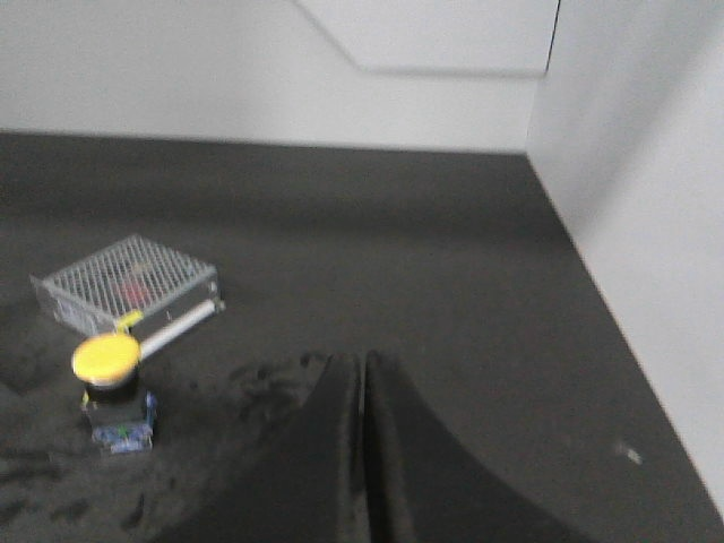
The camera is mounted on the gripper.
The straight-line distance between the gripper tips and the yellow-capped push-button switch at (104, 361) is 27.5 cm.
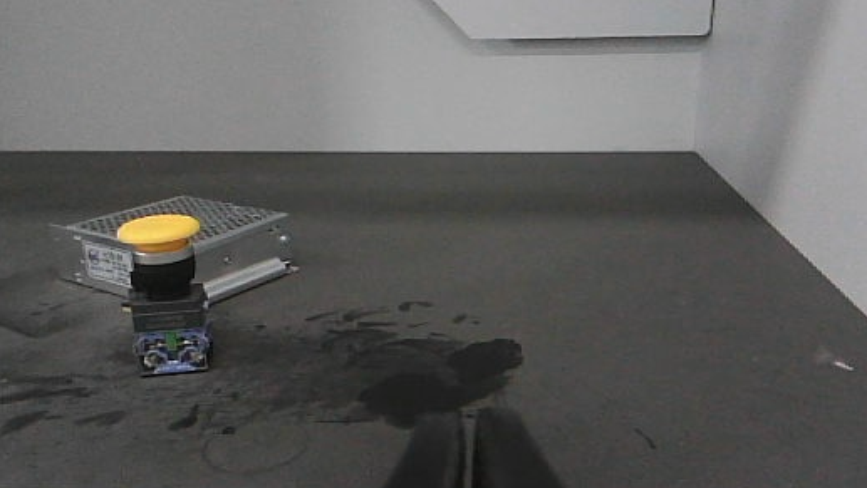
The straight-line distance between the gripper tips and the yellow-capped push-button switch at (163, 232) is 32.5 cm.
